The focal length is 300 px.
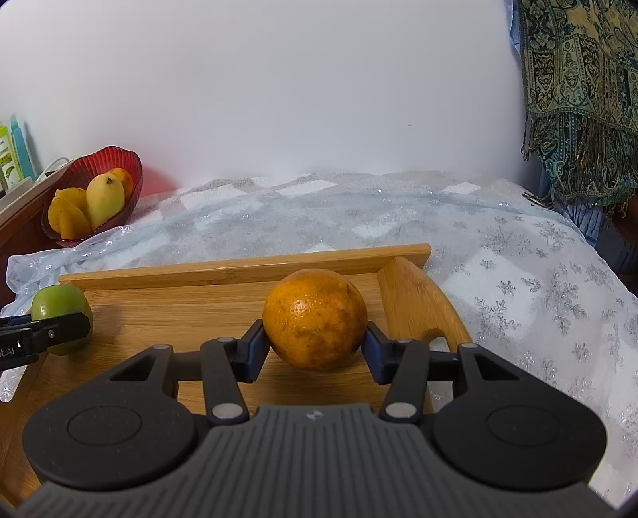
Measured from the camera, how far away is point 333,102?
1.498 ft

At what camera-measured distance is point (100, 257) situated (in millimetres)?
315

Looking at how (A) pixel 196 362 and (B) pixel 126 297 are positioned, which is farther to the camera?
(B) pixel 126 297

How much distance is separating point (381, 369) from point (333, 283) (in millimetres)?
44

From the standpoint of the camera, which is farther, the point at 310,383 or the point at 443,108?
the point at 443,108

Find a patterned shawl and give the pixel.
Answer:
(578,91)

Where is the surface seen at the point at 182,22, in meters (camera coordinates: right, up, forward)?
(-0.233, 0.407, 0.362)

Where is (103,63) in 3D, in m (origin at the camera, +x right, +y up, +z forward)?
(-0.430, 0.386, 0.387)

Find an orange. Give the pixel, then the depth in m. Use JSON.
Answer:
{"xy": [315, 318], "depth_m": 0.118}

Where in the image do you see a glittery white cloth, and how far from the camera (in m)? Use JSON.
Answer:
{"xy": [499, 254], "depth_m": 0.246}

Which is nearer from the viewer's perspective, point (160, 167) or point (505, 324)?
point (505, 324)

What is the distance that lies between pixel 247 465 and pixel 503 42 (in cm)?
62.4

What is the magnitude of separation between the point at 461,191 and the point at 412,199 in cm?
9.2

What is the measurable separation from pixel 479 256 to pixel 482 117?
356 millimetres

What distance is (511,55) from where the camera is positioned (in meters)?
0.359

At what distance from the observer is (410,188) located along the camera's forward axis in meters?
0.379

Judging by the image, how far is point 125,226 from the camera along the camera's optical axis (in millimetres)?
353

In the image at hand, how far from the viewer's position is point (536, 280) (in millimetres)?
210

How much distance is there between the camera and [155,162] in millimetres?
525

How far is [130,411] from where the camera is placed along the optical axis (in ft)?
0.161
